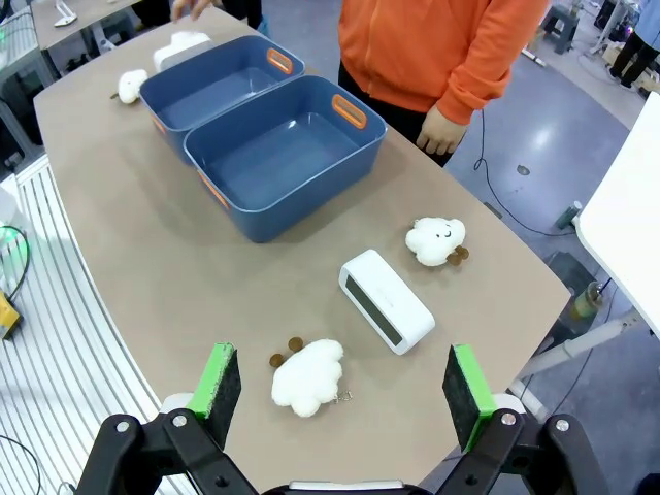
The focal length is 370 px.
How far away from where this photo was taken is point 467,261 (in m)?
0.566

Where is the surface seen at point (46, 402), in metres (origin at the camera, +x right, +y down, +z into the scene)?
(-0.550, 0.287, 0.536)

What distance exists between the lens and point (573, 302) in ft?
3.385

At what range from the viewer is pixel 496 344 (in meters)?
0.504

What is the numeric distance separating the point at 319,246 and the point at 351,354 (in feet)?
0.548

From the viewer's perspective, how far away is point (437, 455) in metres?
0.429

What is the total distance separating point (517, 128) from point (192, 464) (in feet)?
8.192

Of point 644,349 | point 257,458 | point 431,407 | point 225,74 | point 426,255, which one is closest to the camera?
point 257,458

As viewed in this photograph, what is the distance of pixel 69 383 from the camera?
56.2cm

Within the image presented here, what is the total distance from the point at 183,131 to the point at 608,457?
2006 mm

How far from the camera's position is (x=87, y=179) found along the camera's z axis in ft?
1.950

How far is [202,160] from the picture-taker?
585 millimetres

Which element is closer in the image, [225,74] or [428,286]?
[428,286]

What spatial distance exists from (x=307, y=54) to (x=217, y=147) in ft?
6.696

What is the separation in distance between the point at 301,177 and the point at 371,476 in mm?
461

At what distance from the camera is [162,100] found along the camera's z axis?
2.134 ft

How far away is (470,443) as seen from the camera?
99mm

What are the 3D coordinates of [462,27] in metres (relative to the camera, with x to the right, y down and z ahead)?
(0.231, -0.398, 0.545)

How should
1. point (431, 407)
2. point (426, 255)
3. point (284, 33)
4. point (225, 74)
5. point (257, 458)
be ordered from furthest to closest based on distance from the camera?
point (284, 33)
point (225, 74)
point (426, 255)
point (431, 407)
point (257, 458)

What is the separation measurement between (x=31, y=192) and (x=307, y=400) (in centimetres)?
90.2

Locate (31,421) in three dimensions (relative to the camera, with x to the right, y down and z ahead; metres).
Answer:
(-0.587, 0.327, 0.511)

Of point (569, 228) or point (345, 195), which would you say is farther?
point (569, 228)
